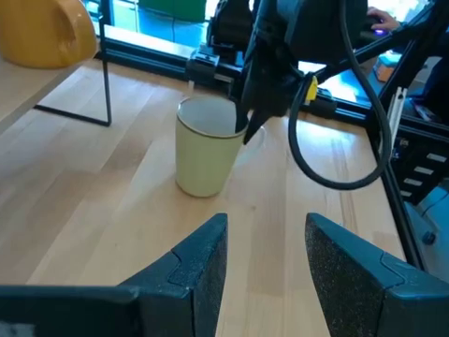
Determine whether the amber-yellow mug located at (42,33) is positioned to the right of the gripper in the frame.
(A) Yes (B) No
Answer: B
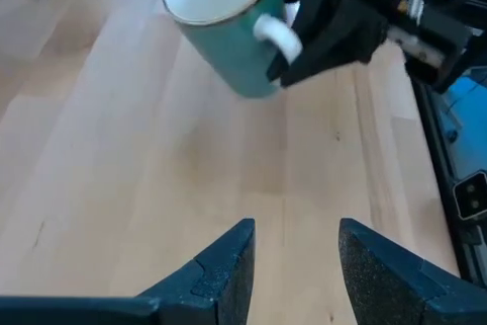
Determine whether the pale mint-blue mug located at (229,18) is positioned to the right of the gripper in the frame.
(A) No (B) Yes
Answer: A
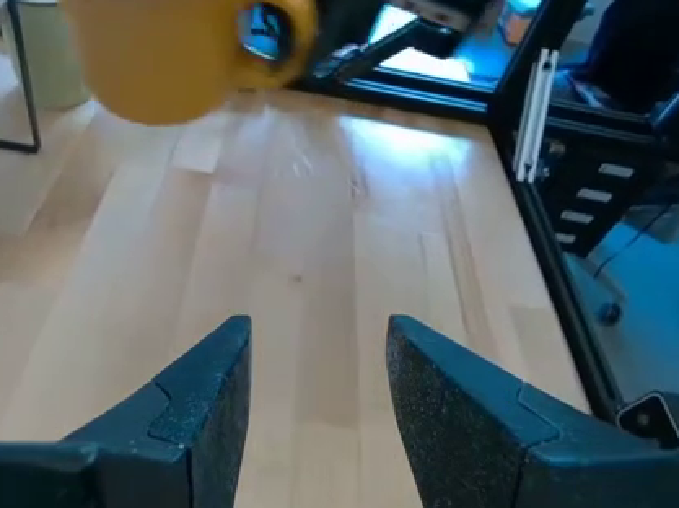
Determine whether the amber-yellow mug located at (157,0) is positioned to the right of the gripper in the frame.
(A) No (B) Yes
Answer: A
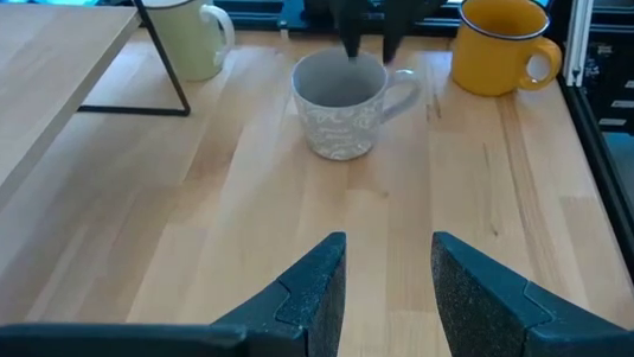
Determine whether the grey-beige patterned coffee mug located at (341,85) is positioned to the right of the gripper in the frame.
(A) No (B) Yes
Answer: A
